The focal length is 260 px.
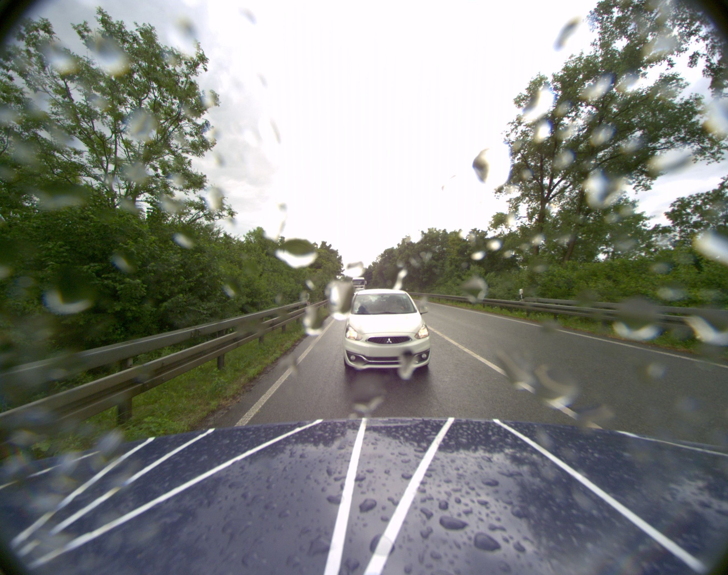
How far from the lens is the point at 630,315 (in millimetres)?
8359

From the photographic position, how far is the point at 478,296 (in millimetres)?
19200

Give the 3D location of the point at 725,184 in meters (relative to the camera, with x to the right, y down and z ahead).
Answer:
(31.47, -9.28, 22.35)

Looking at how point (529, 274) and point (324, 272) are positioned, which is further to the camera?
point (324, 272)

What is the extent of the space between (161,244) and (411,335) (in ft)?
23.1

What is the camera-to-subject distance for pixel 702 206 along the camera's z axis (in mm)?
25109

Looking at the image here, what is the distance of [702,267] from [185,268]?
1434 centimetres

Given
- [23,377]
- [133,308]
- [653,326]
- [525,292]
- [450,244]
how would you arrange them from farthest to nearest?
1. [450,244]
2. [525,292]
3. [653,326]
4. [133,308]
5. [23,377]

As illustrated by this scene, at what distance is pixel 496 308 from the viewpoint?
1500cm

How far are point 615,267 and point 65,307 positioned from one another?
17.0 metres

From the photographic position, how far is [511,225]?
30.2 meters

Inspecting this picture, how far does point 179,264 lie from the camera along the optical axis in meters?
6.78

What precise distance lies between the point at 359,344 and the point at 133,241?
5.23 m

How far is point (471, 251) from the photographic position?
26421 millimetres

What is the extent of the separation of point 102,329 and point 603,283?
1576 cm

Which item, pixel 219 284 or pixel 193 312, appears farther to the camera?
pixel 219 284

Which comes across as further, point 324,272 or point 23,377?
point 324,272

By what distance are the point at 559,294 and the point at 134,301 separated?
49.8 feet

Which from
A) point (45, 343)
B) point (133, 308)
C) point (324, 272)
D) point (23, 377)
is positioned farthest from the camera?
point (324, 272)

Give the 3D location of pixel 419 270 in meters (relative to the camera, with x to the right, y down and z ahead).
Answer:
(8.62, -3.13, 40.97)

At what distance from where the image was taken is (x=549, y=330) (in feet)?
29.0

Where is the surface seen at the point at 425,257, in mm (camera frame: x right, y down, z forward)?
(8709, -4742, 36817)

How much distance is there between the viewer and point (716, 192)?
23.4 meters
